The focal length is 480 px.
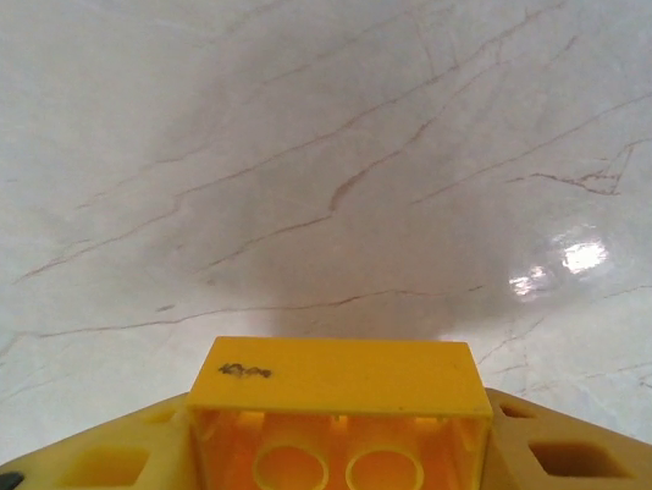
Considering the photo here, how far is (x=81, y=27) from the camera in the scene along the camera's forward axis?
96 mm

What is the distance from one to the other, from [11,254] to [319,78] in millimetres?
87

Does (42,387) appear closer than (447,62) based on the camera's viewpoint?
No

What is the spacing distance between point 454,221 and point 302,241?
0.034m

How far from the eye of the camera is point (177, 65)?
9.7 cm

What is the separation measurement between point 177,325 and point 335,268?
0.141 ft

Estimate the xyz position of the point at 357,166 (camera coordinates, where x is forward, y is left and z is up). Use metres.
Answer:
(0.101, -0.007, 0.016)

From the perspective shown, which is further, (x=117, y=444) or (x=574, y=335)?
(x=574, y=335)

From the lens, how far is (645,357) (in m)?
0.109

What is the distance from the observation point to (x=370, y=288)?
0.362 feet

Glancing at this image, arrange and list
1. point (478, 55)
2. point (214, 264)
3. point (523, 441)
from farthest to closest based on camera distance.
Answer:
point (214, 264), point (478, 55), point (523, 441)

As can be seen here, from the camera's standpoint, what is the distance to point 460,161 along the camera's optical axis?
9.8 cm

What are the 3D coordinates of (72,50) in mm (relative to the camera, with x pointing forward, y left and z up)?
(98, 52, 40)

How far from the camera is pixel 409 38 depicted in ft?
0.297

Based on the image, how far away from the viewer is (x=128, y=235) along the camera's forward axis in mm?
112

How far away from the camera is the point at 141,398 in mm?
129

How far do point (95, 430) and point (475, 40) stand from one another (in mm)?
95

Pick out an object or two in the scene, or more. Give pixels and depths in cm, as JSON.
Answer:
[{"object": "yellow brick", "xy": [338, 374], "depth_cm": 8.2}]
